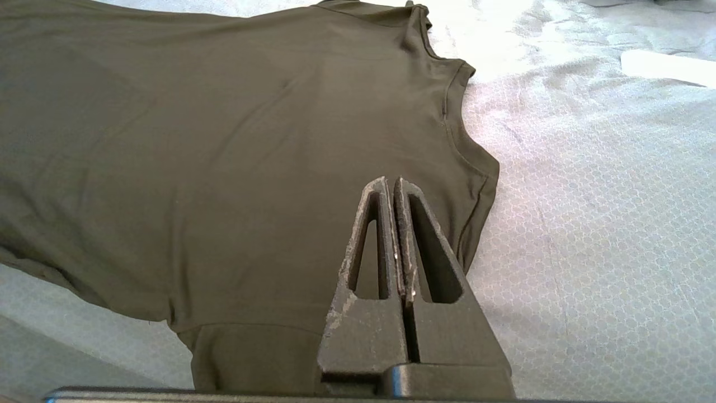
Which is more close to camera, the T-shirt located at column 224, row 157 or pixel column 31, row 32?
I'd say the T-shirt located at column 224, row 157.
